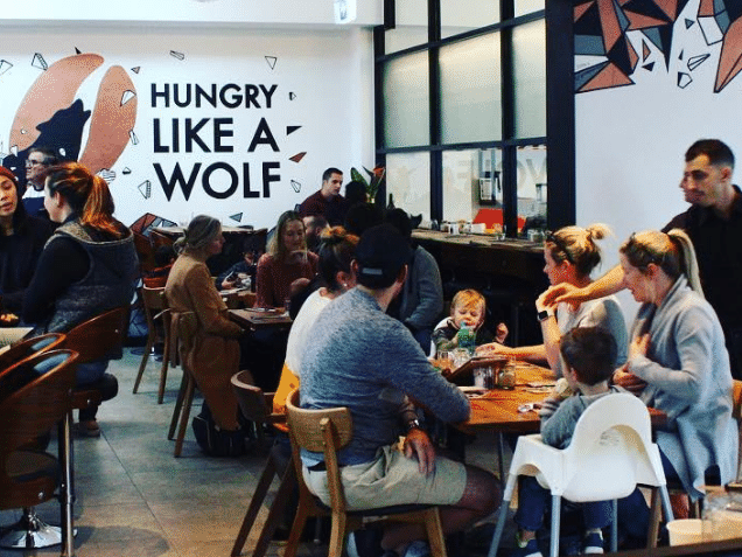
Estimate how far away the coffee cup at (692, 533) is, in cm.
225.0
